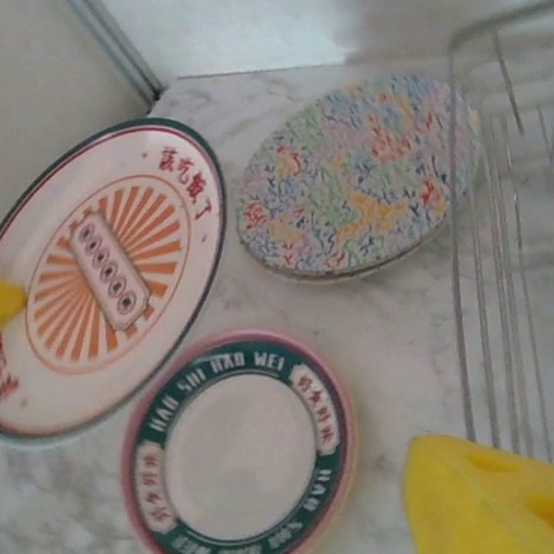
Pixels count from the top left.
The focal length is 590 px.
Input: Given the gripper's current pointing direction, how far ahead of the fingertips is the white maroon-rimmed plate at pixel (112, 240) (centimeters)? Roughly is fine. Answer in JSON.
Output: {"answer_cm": 22}
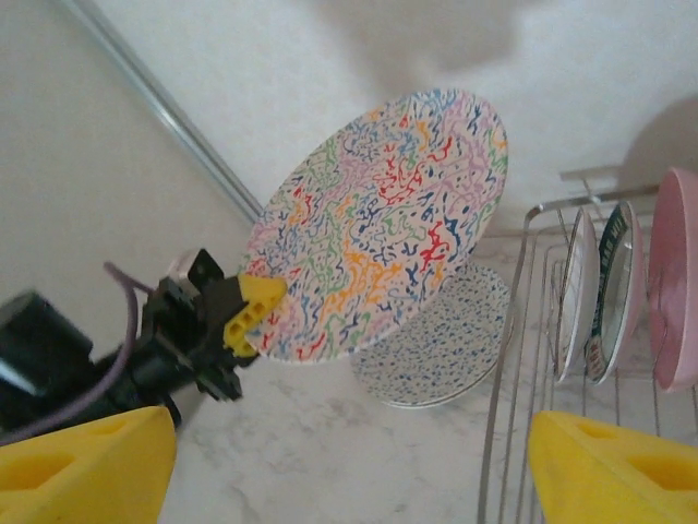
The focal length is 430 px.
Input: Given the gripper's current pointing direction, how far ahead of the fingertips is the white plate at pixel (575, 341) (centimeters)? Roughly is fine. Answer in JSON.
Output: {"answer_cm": 24}
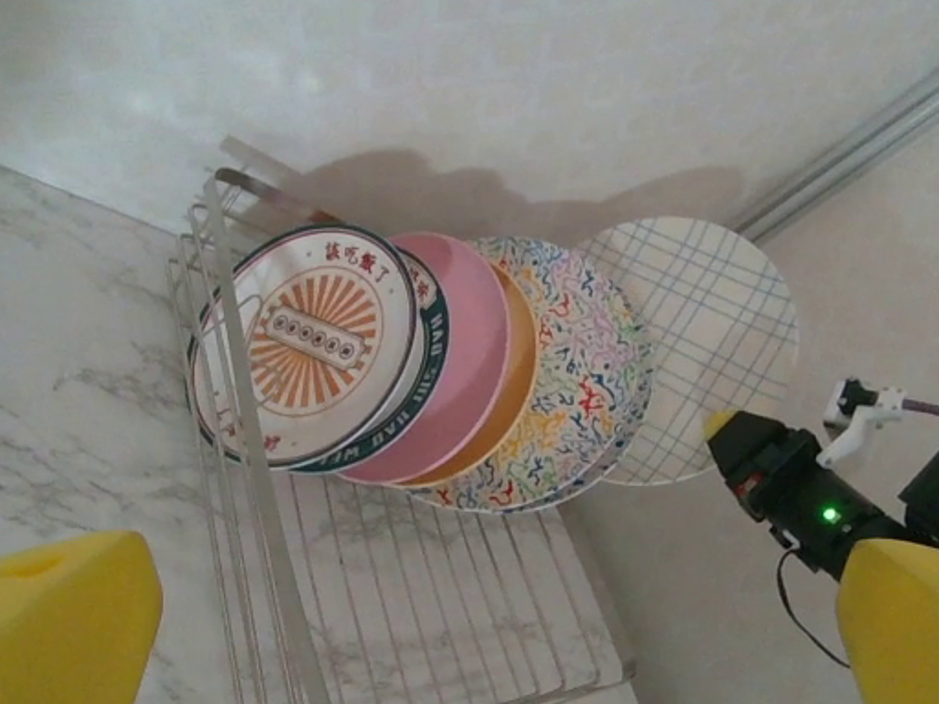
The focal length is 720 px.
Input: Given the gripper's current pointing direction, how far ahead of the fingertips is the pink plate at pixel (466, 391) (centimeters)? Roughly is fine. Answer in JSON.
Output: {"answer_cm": 34}
